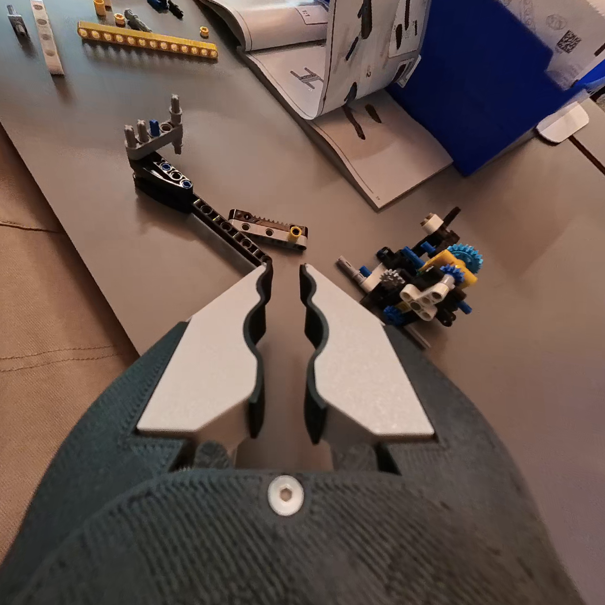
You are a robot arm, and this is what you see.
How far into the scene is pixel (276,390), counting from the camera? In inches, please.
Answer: It's about 6.6 in away.
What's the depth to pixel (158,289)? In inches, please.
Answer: Approximately 6.5 in.
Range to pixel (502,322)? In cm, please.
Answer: 24.8 cm, roughly.
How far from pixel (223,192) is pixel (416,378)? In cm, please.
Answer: They're about 17.9 cm apart.
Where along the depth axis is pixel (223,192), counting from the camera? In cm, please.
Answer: Roughly 20.2 cm from the viewpoint.
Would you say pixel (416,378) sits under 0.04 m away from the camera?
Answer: Nope
